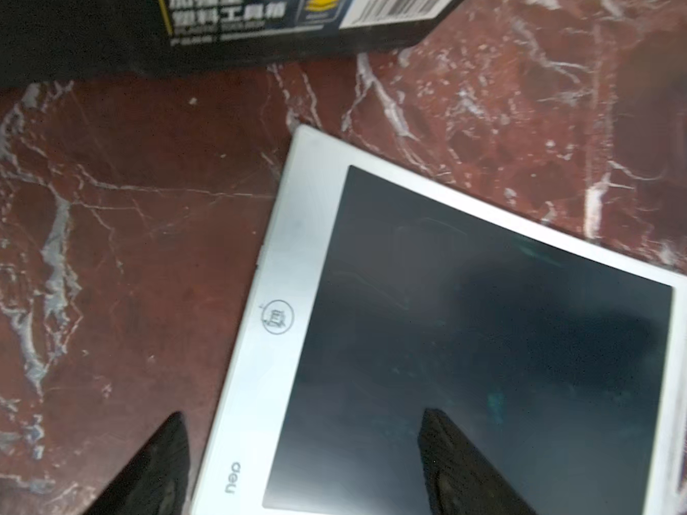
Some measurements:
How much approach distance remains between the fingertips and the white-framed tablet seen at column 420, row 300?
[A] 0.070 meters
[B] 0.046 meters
A

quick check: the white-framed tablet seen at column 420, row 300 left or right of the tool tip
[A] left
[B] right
B

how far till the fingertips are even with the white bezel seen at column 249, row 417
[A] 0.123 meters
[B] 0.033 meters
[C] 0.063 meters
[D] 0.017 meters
B

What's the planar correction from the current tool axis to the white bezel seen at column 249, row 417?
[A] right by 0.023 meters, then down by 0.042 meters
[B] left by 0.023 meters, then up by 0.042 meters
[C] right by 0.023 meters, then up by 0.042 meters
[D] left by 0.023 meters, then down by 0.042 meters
D

